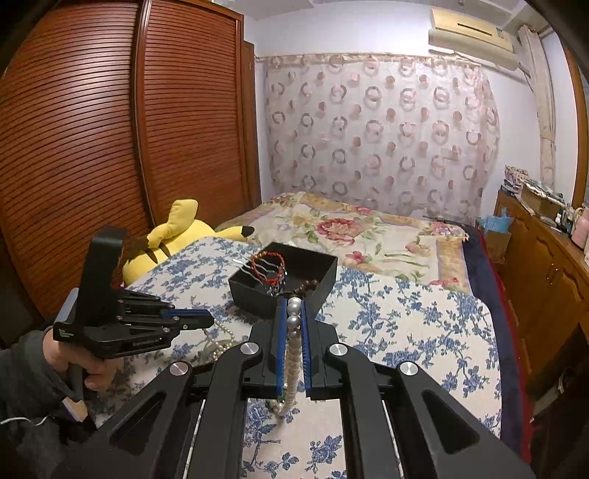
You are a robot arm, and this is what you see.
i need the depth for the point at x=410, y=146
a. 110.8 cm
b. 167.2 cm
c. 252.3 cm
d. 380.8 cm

b

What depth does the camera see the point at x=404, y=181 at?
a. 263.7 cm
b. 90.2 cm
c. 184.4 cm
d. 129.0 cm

c

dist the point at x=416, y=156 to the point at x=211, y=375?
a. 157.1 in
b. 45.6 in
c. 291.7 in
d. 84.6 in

d

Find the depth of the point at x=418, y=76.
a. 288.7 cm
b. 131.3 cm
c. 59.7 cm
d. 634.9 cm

b

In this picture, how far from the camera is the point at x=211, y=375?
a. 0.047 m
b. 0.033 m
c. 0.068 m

c

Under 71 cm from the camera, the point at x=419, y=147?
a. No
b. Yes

a

